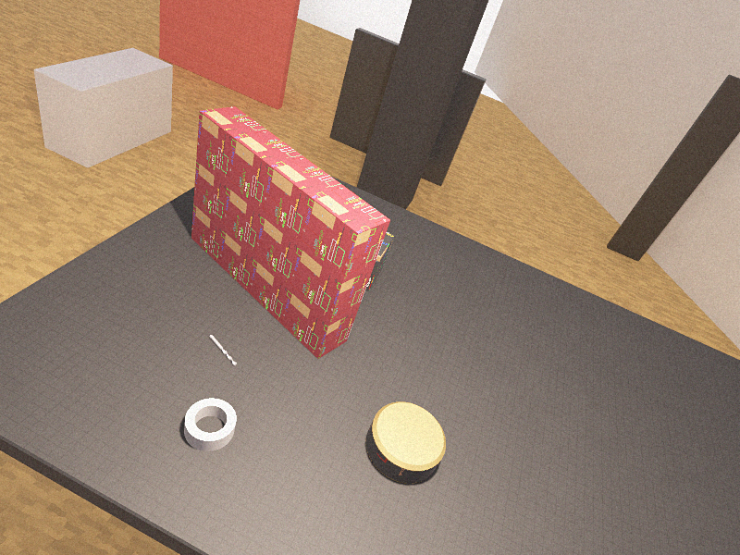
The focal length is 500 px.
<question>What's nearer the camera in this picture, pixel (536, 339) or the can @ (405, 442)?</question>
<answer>the can @ (405, 442)</answer>
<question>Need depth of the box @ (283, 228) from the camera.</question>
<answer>around 59.0 cm</answer>
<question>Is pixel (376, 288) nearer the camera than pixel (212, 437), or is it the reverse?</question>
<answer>pixel (212, 437)</answer>
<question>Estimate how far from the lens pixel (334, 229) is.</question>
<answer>around 53.3 cm</answer>
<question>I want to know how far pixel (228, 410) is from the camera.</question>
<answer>around 52.4 cm</answer>
